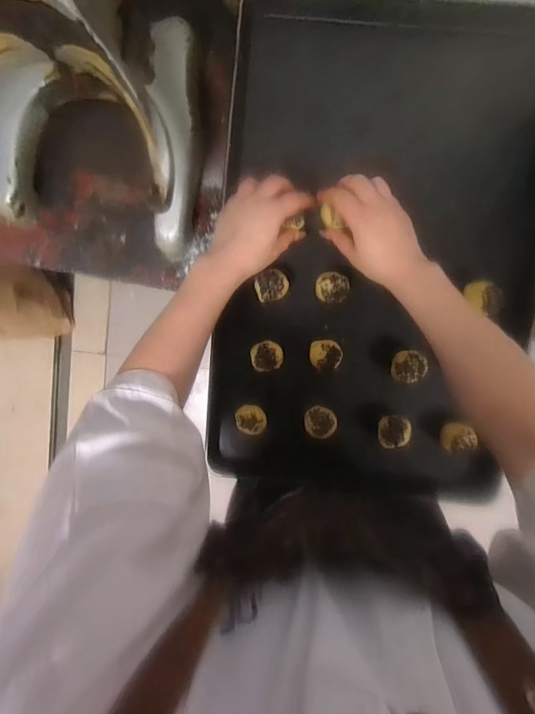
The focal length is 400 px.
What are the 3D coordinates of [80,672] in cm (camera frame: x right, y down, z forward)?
(-9.4, 15.8, 19.8)

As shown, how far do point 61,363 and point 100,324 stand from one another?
0.637 feet

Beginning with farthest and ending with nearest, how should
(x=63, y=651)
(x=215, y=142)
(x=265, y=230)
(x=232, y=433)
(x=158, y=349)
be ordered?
(x=215, y=142), (x=232, y=433), (x=265, y=230), (x=158, y=349), (x=63, y=651)

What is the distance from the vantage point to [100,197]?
2.733 feet

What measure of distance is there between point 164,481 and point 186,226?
59.1cm

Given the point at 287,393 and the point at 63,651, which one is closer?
the point at 63,651

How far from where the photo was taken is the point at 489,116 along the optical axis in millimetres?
459

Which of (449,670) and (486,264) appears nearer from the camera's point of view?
(449,670)

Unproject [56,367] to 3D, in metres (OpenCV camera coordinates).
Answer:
(-0.734, 0.037, 1.377)

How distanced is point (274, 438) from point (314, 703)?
1.351ft

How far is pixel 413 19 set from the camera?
1.465 ft

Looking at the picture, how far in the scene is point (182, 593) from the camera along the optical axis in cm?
26.8

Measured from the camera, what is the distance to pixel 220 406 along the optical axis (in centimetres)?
58.6

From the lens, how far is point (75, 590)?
237 mm

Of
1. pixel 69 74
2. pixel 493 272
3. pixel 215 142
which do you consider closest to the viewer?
pixel 493 272

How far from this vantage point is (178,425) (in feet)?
1.16

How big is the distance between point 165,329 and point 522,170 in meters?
0.45

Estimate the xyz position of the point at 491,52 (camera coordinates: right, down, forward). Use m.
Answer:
(0.245, -0.332, 0.434)

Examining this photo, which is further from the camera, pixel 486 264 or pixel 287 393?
pixel 287 393

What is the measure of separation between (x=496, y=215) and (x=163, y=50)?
634 millimetres

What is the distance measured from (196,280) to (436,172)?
0.35 m

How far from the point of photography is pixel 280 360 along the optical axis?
0.51 metres

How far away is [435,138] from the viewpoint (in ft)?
1.62
